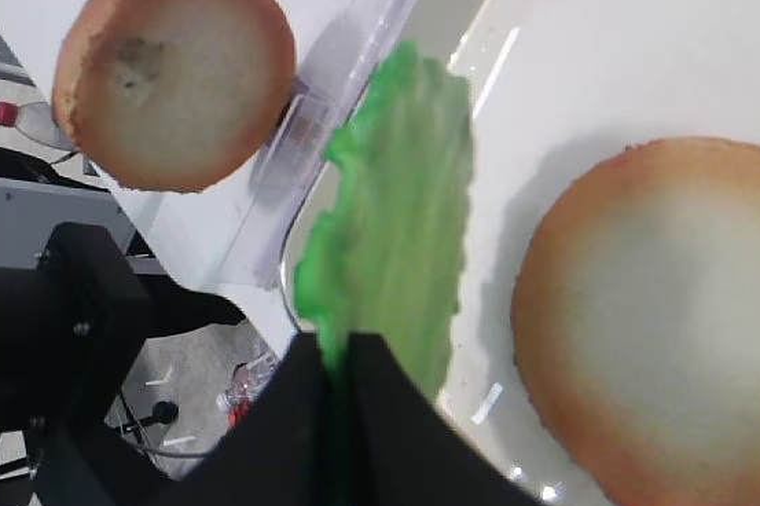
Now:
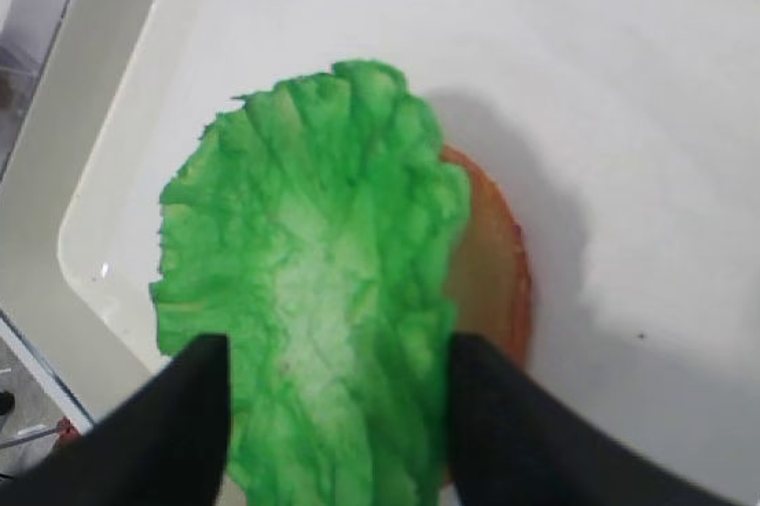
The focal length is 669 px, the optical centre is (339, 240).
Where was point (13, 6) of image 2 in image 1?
[310, 45]
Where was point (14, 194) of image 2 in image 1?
[311, 215]
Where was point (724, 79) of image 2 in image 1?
out of view
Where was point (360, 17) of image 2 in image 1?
[708, 54]
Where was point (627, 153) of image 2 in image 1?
out of view
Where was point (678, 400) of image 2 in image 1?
out of view
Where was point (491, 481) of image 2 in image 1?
on the gripper
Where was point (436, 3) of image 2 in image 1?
out of view
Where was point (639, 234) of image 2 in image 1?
out of view
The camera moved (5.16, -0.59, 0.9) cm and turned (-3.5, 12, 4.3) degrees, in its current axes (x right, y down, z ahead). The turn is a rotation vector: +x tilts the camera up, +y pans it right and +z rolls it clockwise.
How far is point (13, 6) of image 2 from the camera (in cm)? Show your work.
Match in image 1: (310, 45)
Lens distortion: small
Without the rotation = (310, 45) rotated by (3.5, -12, -4.3) degrees = (147, 0)
Disparity in x = 147 - 13 = 134 px
Pixels from centre = 147 - 339 = -192 px
Depth = (focal length * move right - pixels from centre * move ahead) / disparity = (669 * 5.16 - (-192) * 0.9) / 134 = (3452.04 - (-172.8)) / 134 = 3624.84 / 134 = 27.1 cm
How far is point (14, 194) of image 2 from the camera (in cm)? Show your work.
Match in image 1: (311, 215)
Lens distortion: small
Without the rotation = (311, 215) rotated by (3.5, -12, -4.3) degrees = (163, 180)
Disparity in x = 163 - 14 = 149 px
Pixels from centre = 163 - 339 = -176 px
Depth = (focal length * move right - pixels from centre * move ahead) / disparity = (669 * 5.16 - (-176) * 0.9) / 149 = (3452.04 - (-158.4)) / 149 = 3610.44 / 149 = 24.2 cm
